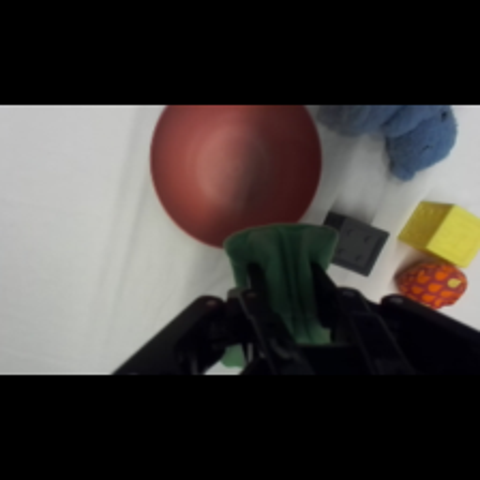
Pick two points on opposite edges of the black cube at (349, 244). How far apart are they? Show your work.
Real size ≈ 5.6 cm
Endpoints: (341, 266), (359, 221)
Size in pixels = √((359 − 341)² + (266 − 221)²) = 48 px
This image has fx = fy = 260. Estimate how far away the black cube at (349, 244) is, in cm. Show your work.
Distance from the camera = focal length × real size / size in pixels = 260 × 5.6 / 48 = 30.3 cm
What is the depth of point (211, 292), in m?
0.356
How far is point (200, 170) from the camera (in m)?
0.319
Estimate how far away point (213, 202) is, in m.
0.326
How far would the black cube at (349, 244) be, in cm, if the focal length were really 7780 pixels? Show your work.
Distance from the camera = focal length × real size / size in pixels = 7780 × 5.6 / 48 = 907.7 cm
